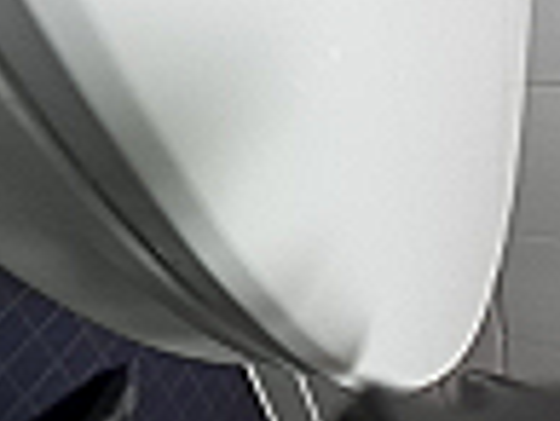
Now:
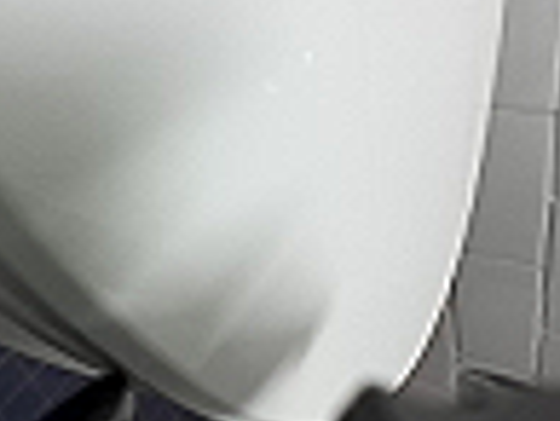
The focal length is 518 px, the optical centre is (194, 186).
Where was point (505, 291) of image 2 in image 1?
[550, 269]
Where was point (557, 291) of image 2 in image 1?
out of view
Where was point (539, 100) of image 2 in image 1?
out of view
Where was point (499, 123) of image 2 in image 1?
[532, 101]
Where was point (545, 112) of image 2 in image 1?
out of view
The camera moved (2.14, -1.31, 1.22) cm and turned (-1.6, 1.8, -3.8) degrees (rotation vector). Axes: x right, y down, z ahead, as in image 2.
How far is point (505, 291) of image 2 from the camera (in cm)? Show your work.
In image 1: (550, 269)
Lens distortion: small
Corrected for the turn = (550, 269) rotated by (1.6, -1.8, 3.8) degrees = (519, 275)
Shift in y = 275 - 291 = -16 px
Pixels from centre = 275 - 186 = 89 px
Depth = (focal length · move down - pixels from centre · move ahead) / shift = (518 · (-1.31) - 89 · 1.22) / (-16) = (-678.58 - 108.58) / (-16) = -787.16 / (-16) = 49.2 cm
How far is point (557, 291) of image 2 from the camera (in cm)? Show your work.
In image 1: out of view, so can't triangulate
Depth by eye ≈ 45.9 cm
